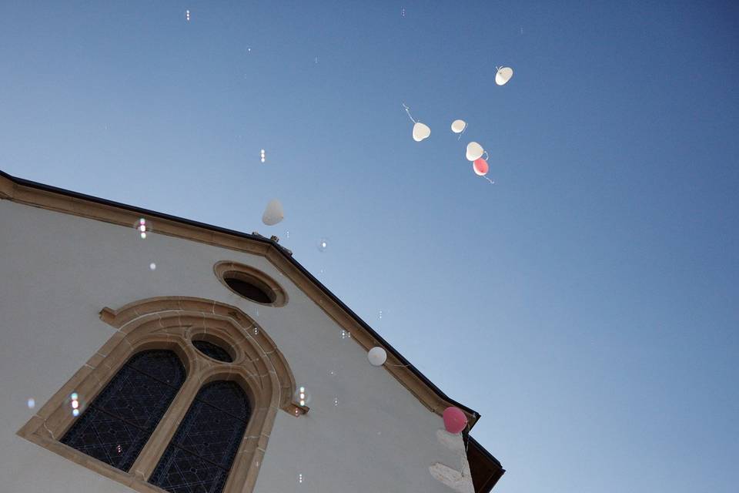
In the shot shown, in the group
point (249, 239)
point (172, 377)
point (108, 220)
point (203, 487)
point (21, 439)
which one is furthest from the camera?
point (249, 239)

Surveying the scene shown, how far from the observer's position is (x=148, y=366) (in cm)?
592

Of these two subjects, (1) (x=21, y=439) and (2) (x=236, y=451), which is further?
(2) (x=236, y=451)

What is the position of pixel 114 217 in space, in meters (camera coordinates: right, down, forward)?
(-3.64, -0.41, 7.46)

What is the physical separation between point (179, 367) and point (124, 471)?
164cm

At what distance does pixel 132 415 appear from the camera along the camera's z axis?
5234 mm

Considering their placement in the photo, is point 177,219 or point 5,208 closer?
point 5,208

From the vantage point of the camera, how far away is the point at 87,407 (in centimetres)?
495

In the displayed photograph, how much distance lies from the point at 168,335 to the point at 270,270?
308cm

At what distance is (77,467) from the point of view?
4.23 m

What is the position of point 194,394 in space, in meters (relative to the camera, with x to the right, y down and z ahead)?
(-1.95, 1.65, 5.82)

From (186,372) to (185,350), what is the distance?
0.85 ft

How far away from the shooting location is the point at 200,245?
8.44 metres

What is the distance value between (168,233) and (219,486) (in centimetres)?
421

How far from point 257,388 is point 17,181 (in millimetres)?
3939

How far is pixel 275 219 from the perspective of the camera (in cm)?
774

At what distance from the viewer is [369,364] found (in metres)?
8.40

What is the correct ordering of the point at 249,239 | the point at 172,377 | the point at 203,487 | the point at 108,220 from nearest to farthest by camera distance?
the point at 203,487
the point at 172,377
the point at 108,220
the point at 249,239

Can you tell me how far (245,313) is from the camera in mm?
7305

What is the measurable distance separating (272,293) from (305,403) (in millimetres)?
2598

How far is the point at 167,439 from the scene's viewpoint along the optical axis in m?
5.11

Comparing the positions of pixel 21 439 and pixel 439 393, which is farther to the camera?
pixel 439 393

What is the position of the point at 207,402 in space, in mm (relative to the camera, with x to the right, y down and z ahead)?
(-1865, 1795, 6023)
